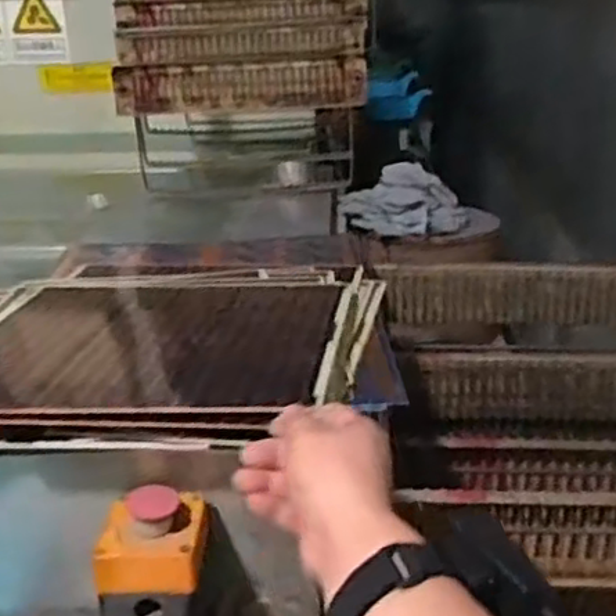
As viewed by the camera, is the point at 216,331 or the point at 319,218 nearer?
the point at 216,331

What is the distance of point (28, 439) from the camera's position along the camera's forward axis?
615mm

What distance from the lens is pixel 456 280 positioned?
3.711 feet

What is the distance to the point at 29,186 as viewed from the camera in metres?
2.039

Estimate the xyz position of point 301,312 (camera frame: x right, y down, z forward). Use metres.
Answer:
(-0.007, 0.004, 0.862)

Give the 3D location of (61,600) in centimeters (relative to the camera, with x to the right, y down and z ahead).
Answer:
(-20.2, 24.0, 68.9)

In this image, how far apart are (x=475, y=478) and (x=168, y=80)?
2.764 ft

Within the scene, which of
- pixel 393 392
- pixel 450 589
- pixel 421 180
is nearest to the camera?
pixel 450 589

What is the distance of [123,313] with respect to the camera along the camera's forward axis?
2.987 feet

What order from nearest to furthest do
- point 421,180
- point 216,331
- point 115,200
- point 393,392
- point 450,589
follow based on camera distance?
point 450,589, point 393,392, point 216,331, point 421,180, point 115,200

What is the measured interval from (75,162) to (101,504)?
4.798 ft

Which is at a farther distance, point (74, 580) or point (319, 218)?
point (319, 218)

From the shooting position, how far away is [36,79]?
6.733ft

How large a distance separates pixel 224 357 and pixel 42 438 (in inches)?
12.05

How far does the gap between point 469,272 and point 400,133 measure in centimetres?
133.6

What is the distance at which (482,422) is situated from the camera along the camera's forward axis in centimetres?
101.8

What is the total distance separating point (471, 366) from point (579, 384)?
4.92 inches

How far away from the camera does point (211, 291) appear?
89.0 centimetres

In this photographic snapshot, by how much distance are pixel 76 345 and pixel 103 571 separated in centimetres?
37.8

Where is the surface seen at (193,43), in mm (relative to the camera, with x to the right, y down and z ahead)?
(-186, -427, 1380)

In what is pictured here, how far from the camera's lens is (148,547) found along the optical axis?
585 mm

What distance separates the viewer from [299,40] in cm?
137.9

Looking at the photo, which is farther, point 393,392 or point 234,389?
point 234,389
